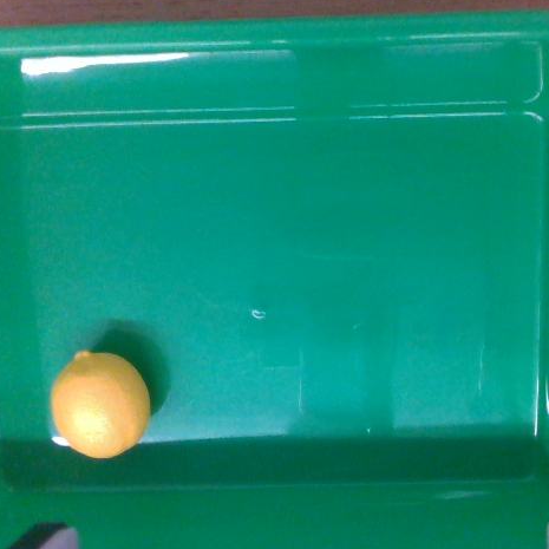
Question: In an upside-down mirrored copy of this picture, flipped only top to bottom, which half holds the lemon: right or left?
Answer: left

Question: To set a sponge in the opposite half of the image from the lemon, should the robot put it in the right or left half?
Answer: right

